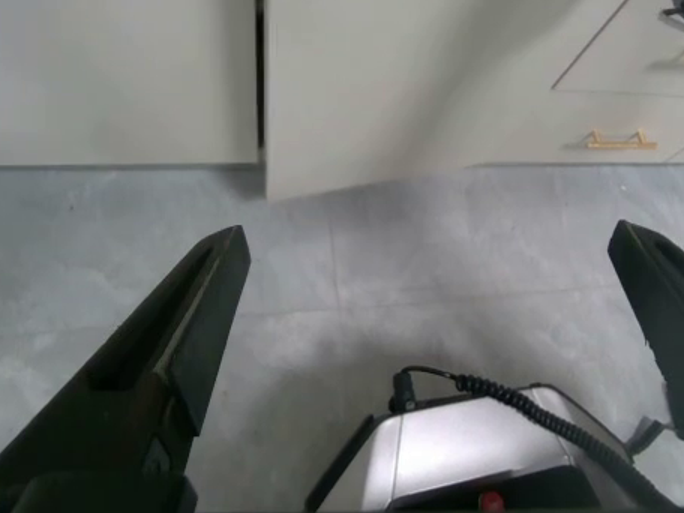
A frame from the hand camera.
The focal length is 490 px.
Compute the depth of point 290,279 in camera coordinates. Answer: ~86cm
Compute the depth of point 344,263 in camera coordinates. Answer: ~88cm
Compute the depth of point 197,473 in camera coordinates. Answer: ~75cm
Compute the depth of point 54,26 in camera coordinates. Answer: ~50cm
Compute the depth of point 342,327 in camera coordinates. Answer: ~84cm
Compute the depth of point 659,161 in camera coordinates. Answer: ~93cm
